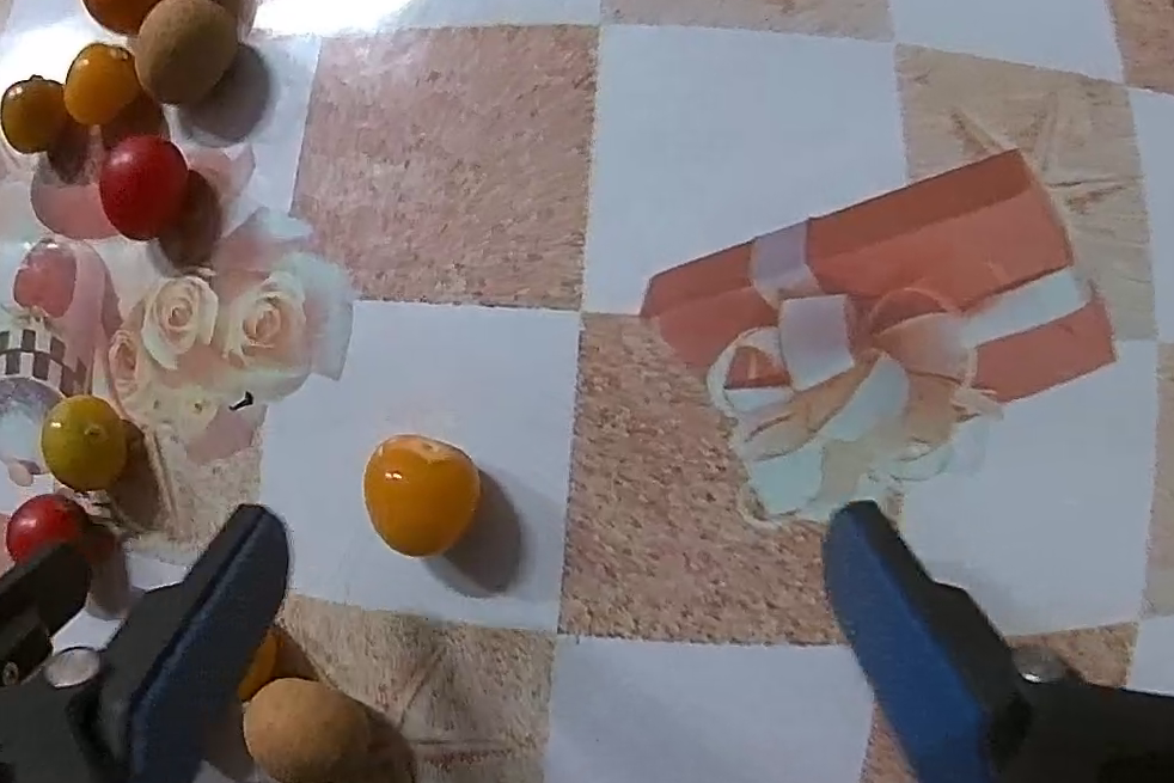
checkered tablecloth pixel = (811, 145)
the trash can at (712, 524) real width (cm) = trash can not visible
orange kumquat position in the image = (422, 494)
